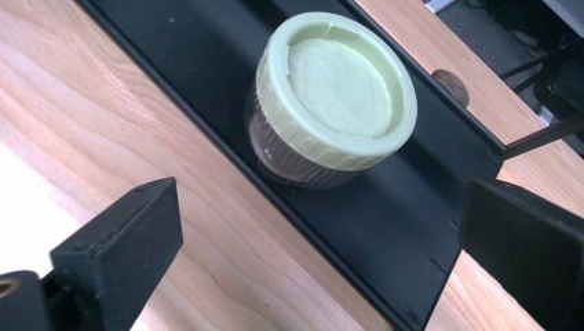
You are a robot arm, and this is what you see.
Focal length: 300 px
**Estimate the distance between the camera and the point at <75, 106>. A rough figure will do.**
approx. 18 cm

**What's the spatial distance between the point at <135, 174> and the pale green lid seen at <338, 93>? A rough figure will do.**
approx. 12 cm

